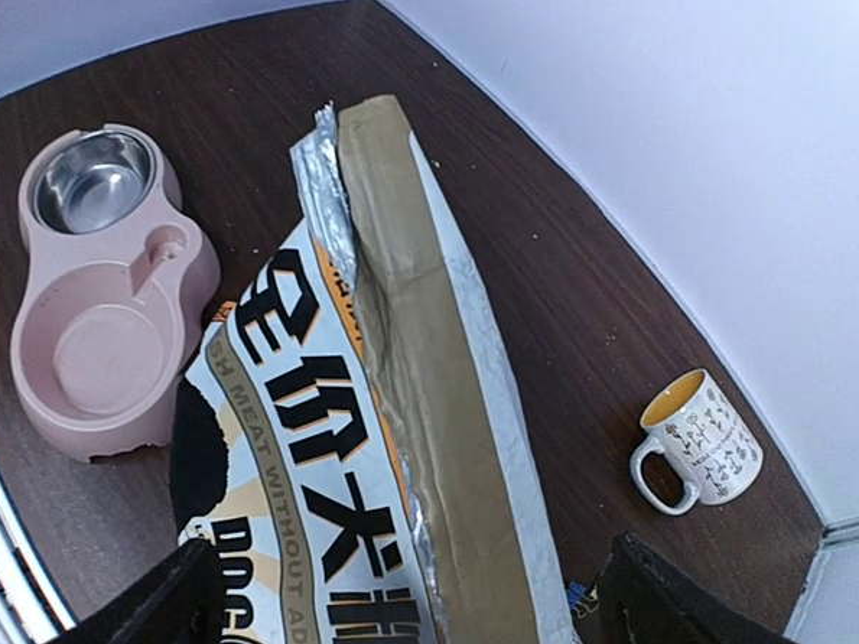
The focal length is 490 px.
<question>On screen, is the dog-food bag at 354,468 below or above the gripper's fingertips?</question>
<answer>above</answer>
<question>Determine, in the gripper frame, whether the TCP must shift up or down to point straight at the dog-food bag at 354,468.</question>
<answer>down</answer>
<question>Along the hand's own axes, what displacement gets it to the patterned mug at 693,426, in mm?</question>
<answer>265 mm to the right, 171 mm down, 252 mm forward</answer>
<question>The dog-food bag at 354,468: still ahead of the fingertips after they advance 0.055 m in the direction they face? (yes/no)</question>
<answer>yes</answer>
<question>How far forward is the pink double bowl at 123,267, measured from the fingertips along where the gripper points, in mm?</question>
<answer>251 mm</answer>
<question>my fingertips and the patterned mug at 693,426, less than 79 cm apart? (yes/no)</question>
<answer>yes</answer>
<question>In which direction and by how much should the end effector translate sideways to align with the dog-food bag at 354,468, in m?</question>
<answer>0.020 m to the left</answer>
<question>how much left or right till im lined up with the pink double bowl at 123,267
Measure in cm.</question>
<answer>21.6 cm to the left</answer>
